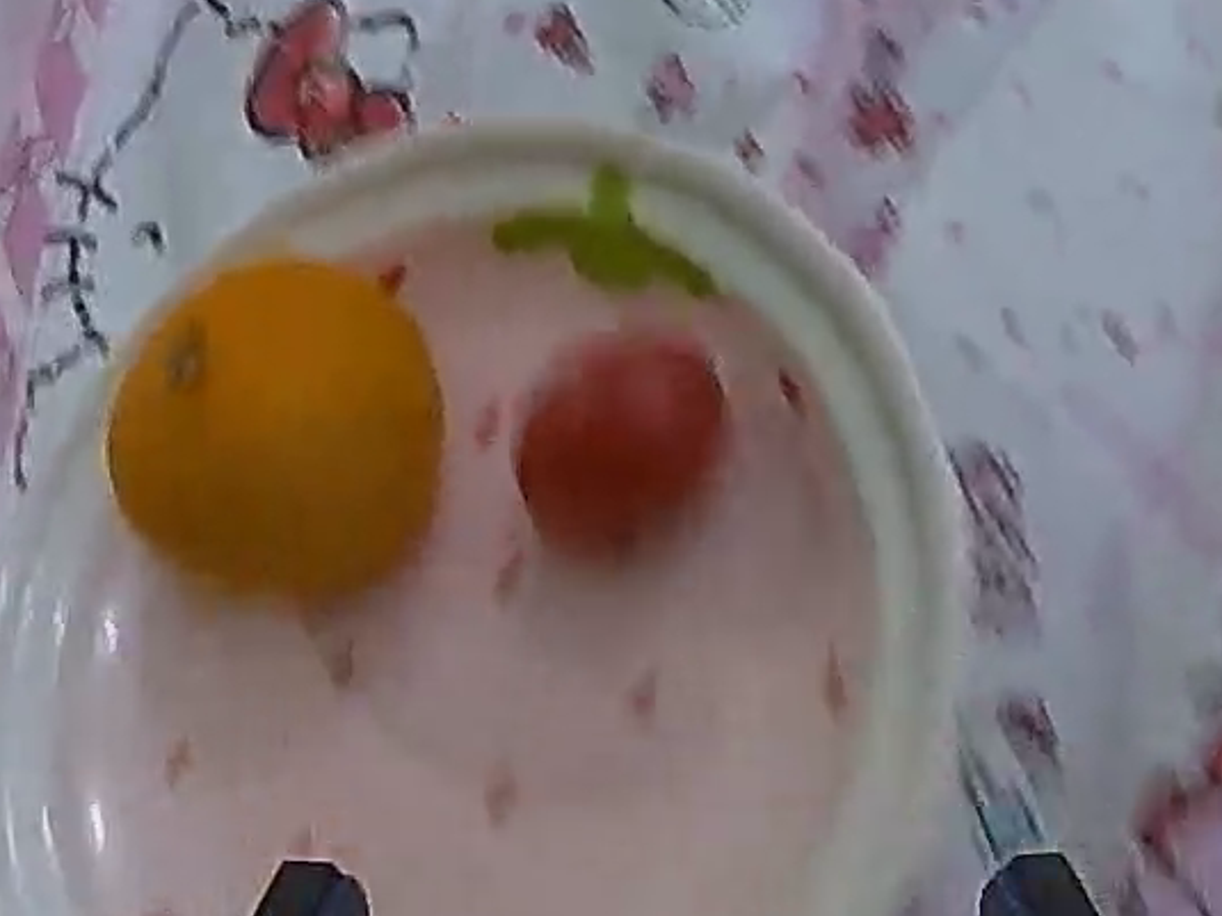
<question>Imagine looking back at the camera from the far side of the scene. Would the orange fruit at (x=277, y=423) be on your left or right compared to the dark red round fruit at (x=620, y=432)?</question>
<answer>right</answer>
<question>If a robot that mixes up left and right were told to grab the one on the left in this view, which of the dark red round fruit at (x=620, y=432) or the orange fruit at (x=277, y=423) would it grab?</question>
<answer>the dark red round fruit</answer>
